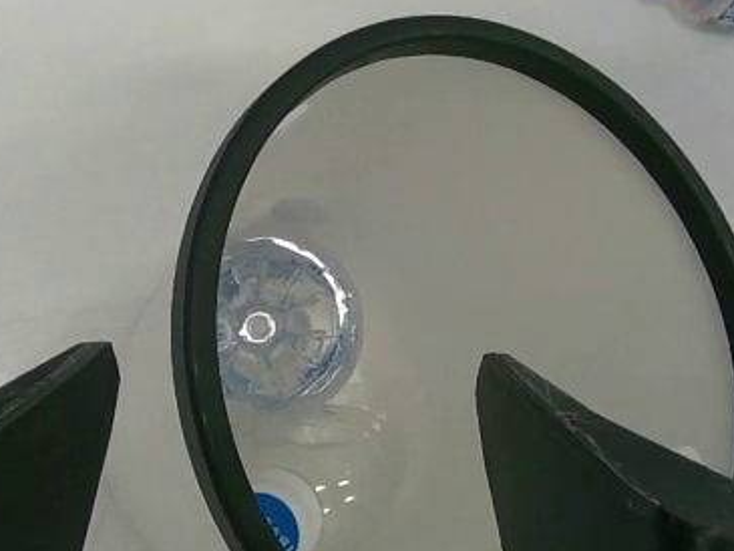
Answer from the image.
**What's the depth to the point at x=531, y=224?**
28.8 cm

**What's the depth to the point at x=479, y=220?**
28.6 cm

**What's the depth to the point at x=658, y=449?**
10.0 cm

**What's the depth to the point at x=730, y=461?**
26.2 cm

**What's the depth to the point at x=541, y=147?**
27.6 cm

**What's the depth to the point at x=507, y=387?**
13.1 cm

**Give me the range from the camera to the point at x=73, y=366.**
12.7 cm

